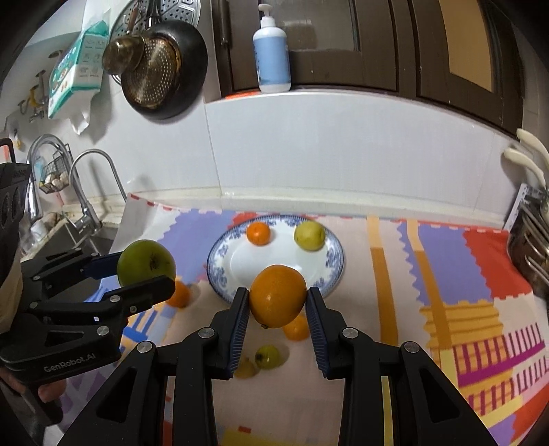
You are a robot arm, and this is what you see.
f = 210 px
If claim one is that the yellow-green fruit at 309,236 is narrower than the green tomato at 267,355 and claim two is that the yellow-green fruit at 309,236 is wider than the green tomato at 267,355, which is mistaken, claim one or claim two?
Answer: Claim one.
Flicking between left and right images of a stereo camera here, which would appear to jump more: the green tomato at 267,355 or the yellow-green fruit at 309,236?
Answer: The green tomato.
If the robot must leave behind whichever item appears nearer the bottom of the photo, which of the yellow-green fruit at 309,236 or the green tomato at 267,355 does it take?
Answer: The yellow-green fruit.
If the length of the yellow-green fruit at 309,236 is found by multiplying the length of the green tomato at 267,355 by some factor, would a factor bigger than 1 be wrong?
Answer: No.
